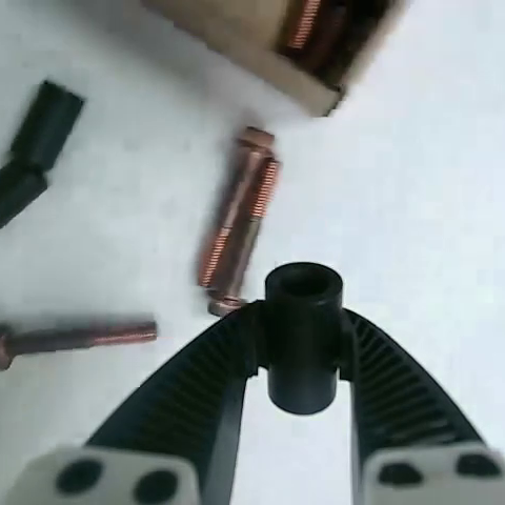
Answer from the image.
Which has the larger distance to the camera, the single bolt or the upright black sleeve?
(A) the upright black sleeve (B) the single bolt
B
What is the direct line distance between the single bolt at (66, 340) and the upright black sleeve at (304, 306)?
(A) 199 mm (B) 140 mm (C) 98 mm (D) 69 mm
B
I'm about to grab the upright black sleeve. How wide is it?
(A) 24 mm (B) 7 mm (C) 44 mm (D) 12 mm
A
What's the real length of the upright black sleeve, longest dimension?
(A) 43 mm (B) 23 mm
A
